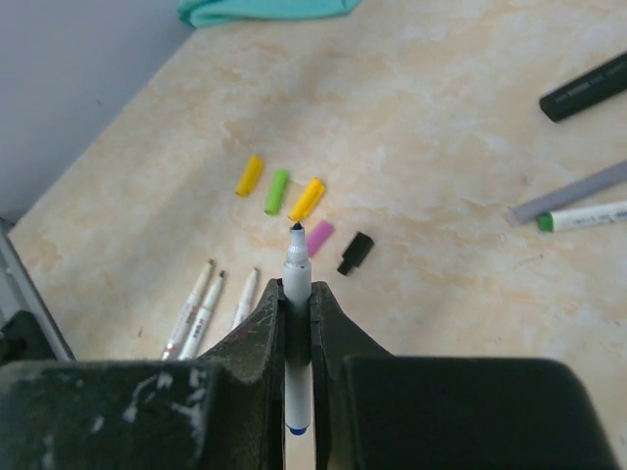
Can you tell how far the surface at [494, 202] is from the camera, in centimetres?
I'd estimate 26.9 cm.
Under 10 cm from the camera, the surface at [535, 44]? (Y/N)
N.
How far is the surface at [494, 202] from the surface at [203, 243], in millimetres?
About 246 mm, straight-line.
